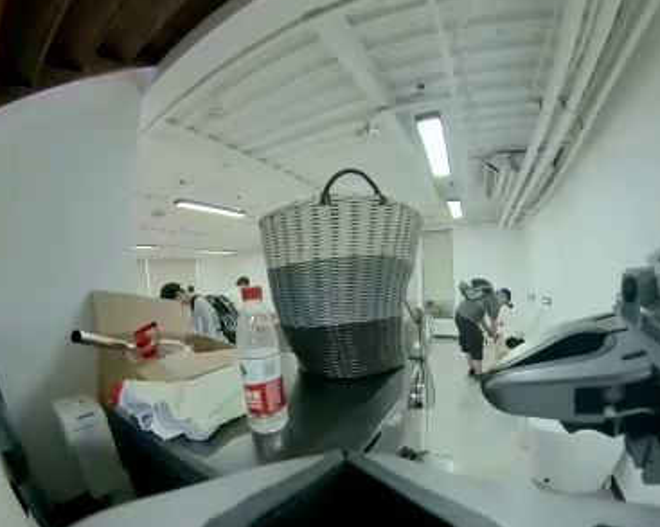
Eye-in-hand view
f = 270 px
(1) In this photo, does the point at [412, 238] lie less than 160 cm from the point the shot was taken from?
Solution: yes
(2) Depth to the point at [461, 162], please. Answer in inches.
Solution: 118.0 in or so.
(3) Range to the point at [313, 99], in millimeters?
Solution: Estimated at 2181 mm.
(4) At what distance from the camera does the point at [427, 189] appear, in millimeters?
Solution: Roughly 3776 mm from the viewpoint.
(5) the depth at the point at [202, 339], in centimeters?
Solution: Roughly 142.0 cm.
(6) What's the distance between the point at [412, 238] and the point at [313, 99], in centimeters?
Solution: That's roughly 202.1 cm.
